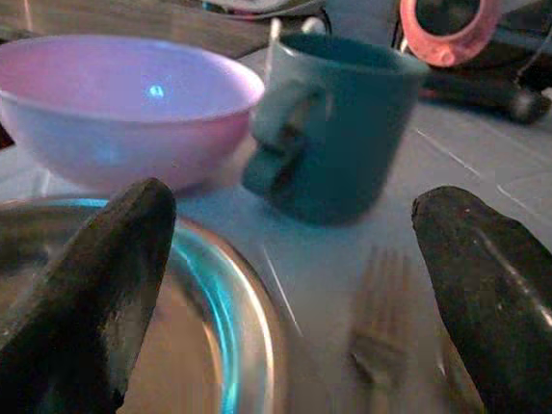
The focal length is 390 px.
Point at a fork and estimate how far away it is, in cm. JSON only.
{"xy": [380, 323], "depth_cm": 16.2}
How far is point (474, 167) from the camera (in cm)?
32.1
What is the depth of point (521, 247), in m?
0.067
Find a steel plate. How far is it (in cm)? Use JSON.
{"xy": [182, 337], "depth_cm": 13.9}
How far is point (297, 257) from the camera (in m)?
0.192
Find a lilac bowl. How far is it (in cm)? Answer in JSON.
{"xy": [115, 107], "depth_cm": 24.1}
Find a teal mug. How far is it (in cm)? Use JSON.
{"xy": [336, 120], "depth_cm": 17.4}
